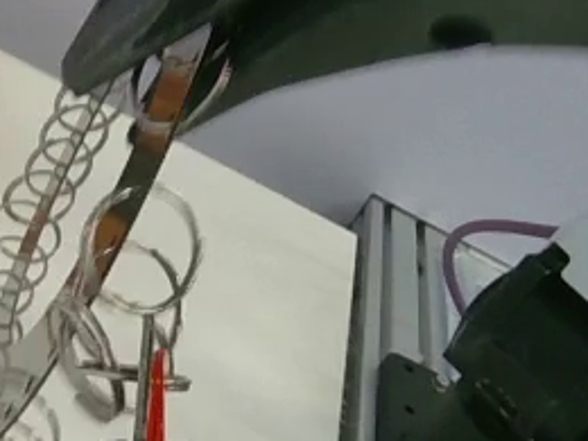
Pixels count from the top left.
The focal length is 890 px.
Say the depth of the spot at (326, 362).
52.3 cm or so.
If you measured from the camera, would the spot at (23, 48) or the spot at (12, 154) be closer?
The spot at (12, 154) is nearer the lens.
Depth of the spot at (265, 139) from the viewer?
72.0 cm from the camera.
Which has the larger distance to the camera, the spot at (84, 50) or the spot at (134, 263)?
I think the spot at (134, 263).
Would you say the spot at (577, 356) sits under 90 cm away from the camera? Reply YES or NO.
YES
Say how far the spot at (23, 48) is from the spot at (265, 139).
Approximately 20.2 cm.
